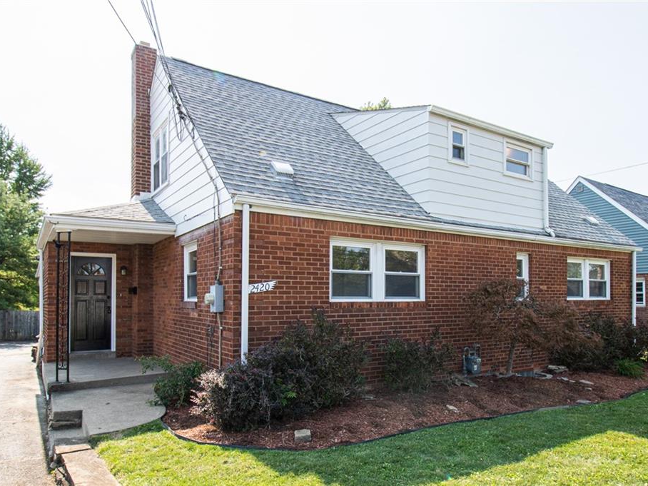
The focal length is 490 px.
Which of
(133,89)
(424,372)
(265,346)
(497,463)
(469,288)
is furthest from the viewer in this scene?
(133,89)

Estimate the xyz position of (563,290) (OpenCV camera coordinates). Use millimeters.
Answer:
(5645, 1127, 11632)

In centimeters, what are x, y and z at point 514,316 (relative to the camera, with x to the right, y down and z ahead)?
(330, 127, 852)

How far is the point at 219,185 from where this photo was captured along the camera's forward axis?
7.46 metres

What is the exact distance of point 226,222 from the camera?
7.25 metres

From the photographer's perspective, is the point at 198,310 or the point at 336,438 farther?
the point at 198,310

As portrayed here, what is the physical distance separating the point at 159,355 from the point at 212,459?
5.82m

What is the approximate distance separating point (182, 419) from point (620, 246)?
12.0 meters

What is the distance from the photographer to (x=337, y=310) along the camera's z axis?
792cm

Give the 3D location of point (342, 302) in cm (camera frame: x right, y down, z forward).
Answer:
(30, 98, 800)

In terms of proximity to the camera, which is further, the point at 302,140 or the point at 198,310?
the point at 302,140

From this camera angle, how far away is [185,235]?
29.3 ft

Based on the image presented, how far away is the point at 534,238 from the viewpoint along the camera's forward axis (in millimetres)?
10905

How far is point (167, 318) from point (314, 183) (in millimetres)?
4074

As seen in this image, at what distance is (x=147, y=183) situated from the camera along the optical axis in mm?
11364

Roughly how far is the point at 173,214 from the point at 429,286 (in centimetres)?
514

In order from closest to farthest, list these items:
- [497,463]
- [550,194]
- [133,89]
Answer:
[497,463], [133,89], [550,194]

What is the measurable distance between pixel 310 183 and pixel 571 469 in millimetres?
5653

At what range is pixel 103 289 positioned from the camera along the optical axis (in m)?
11.0

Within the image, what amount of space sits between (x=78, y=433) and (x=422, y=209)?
681 centimetres

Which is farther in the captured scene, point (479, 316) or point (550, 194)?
point (550, 194)

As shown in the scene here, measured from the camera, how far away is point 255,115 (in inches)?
409

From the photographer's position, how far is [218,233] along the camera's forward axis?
291 inches
